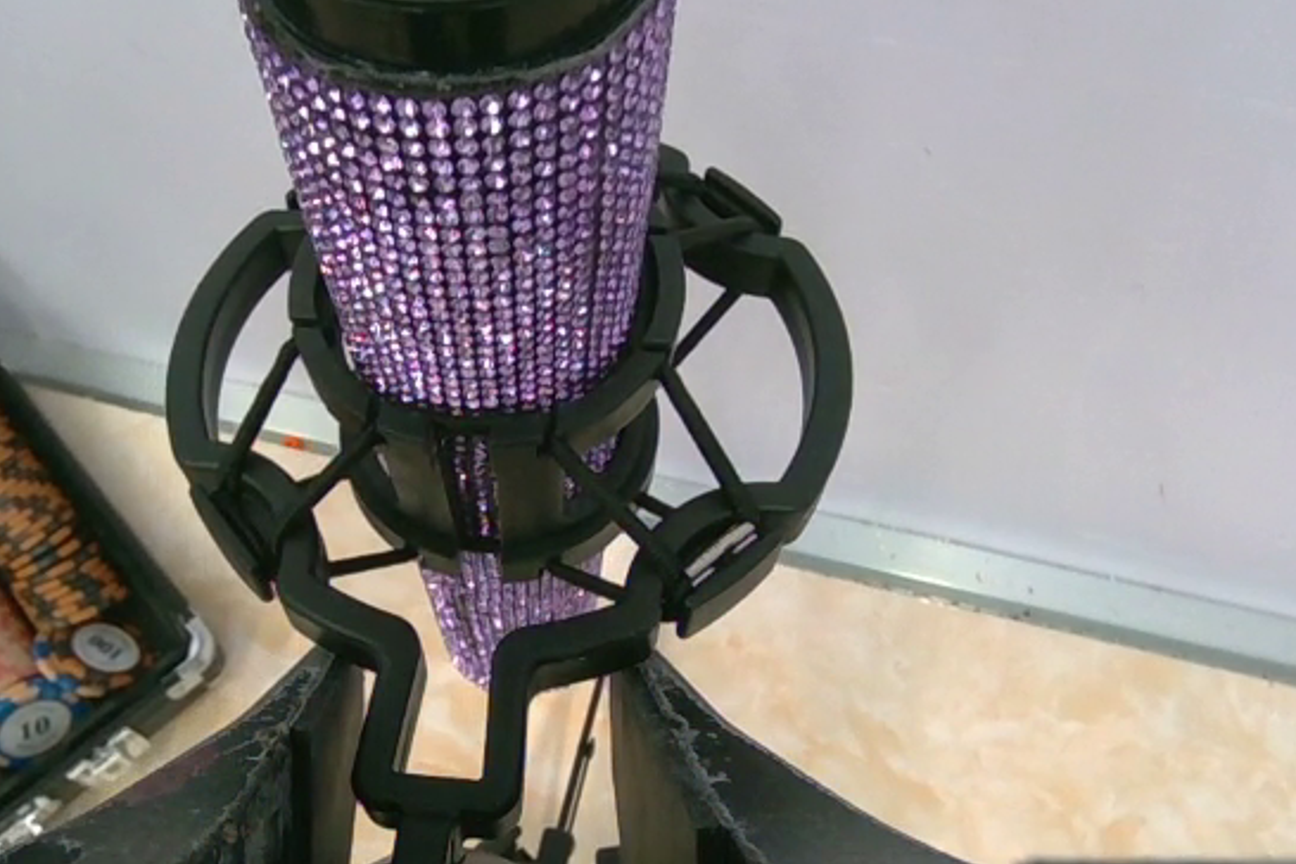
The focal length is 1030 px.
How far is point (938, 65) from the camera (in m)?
0.249
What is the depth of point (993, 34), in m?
0.237
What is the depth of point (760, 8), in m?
0.249
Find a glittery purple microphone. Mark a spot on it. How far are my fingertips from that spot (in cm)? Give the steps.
Where the fingertips would meet: at (490, 652), depth ≈ 14.9 cm
Glittery purple microphone: at (456, 51), depth ≈ 8.3 cm
Ahead = object depth - fingertip depth = 8.3 - 14.9 = -6.6 cm
Right of the fingertips ≈ -0.1 cm
Down from the fingertips ≈ -5.8 cm
Straight-line distance = √(ahead² + right² + down²) = √((-6.6)² + (-0.1)² + (-5.8)²) = 8.8 cm
